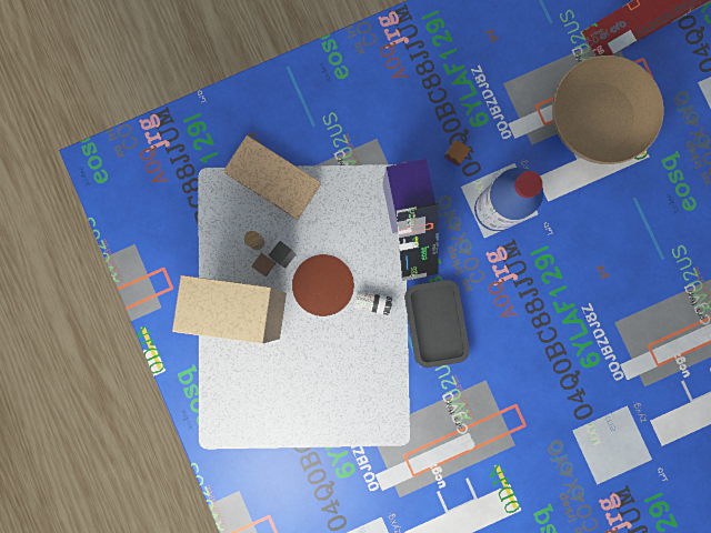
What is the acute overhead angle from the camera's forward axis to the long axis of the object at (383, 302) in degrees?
79 degrees.
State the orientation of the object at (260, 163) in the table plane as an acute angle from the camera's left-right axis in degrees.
33 degrees.
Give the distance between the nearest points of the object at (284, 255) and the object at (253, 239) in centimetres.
2.4 cm.
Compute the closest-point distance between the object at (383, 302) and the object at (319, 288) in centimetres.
0.5 cm.
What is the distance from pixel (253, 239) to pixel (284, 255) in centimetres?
5.9 cm.
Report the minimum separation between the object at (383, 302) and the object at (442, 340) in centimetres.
1.8 cm.
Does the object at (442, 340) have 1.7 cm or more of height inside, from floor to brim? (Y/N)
N.
